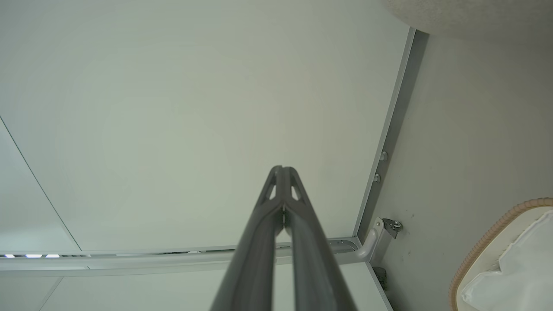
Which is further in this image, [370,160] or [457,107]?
[370,160]

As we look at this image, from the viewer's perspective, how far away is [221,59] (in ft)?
1.88

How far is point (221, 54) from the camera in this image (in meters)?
0.57

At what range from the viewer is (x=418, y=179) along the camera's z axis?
65.2 centimetres

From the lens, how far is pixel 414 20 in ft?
0.91

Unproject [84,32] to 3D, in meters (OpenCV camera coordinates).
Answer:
(-0.476, -0.306, 0.500)

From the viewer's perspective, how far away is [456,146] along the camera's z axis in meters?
0.52

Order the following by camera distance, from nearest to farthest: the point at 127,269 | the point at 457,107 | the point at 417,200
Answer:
1. the point at 457,107
2. the point at 417,200
3. the point at 127,269

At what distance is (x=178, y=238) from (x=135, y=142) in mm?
432

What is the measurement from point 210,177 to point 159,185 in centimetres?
17.5

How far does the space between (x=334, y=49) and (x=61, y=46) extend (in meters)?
0.71

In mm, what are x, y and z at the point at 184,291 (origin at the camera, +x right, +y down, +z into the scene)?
(-301, 452, 688)

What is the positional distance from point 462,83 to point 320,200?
0.56 meters

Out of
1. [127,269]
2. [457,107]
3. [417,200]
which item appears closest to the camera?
[457,107]

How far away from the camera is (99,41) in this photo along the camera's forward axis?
513 millimetres

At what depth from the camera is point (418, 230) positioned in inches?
25.70

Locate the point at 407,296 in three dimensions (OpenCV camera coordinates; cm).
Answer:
(44.8, 48.4, 70.1)

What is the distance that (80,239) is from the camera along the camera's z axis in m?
0.80

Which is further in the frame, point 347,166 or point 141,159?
point 347,166

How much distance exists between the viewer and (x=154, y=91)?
0.58 m

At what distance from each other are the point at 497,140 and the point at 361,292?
0.61 metres

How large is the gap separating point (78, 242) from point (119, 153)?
19.17 inches

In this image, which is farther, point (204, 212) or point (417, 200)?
point (204, 212)
